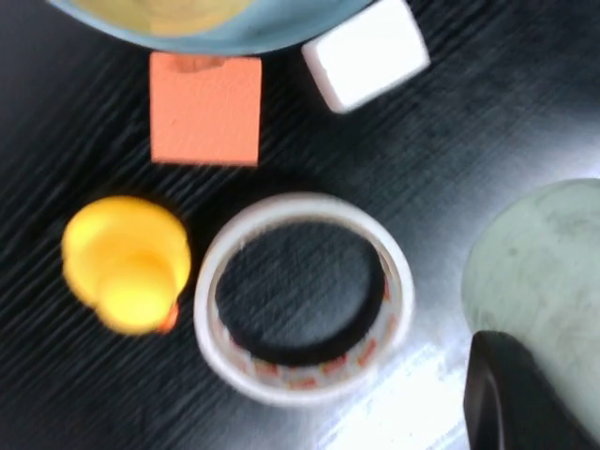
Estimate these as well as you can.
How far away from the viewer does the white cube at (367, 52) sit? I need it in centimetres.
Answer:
Around 22.7 cm.
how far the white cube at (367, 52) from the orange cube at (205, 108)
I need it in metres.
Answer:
I get 0.068 m.
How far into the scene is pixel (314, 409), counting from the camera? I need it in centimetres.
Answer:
The depth is 27.6 cm.
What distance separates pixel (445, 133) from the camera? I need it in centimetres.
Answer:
26.4 cm.
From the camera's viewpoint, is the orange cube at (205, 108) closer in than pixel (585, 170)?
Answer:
yes
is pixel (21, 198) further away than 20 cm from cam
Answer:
yes
